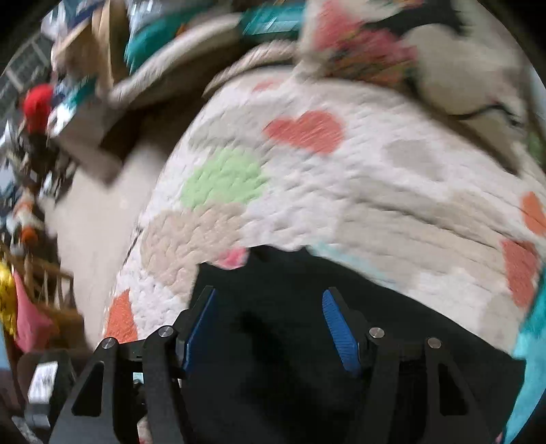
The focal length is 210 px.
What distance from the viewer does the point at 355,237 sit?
0.578 feet

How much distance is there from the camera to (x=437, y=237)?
0.15 meters

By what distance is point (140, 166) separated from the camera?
2.710 feet

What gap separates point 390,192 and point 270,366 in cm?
19.1

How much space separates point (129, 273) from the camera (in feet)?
0.72

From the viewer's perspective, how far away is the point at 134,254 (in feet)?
0.74

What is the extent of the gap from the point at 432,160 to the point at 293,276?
0.20 metres

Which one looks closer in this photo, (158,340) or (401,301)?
(158,340)

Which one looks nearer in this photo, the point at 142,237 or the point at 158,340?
the point at 158,340

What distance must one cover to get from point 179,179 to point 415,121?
0.31m

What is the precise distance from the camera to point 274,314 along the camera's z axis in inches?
6.55

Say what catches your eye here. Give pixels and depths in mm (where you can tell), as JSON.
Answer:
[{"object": "floral pillow", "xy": [375, 44]}, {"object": "black pants", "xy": [290, 359], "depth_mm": 153}]

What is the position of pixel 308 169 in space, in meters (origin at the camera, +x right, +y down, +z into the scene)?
(0.038, -0.066, 0.202)

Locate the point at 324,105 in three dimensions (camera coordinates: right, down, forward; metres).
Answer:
(0.069, -0.164, 0.223)

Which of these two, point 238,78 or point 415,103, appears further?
point 238,78

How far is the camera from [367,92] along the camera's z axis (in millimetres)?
208

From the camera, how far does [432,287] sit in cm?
14.4

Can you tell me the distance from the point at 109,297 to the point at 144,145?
95.9cm
